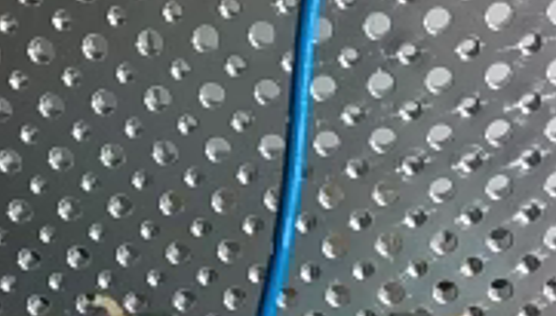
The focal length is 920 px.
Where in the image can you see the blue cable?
(299, 102)

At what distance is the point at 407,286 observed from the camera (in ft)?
1.131

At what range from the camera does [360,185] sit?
335 millimetres

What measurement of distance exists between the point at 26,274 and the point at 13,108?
67 millimetres

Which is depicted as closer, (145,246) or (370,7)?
(370,7)

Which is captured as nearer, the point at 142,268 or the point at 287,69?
the point at 287,69

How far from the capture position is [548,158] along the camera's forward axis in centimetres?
32.6

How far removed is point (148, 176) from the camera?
34.3cm

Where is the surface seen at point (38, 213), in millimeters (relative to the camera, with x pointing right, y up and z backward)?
(-92, -21, -352)

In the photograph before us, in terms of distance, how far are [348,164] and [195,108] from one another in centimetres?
5.9

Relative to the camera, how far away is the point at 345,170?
0.334 m

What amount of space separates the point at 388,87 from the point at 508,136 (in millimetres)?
45

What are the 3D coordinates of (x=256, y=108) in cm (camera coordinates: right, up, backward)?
(-0.8, 1.7, -33.1)

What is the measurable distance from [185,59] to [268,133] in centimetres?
3.9

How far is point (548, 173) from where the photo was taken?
327 millimetres

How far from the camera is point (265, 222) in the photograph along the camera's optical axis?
1.126 ft

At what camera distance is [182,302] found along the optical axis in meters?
0.356
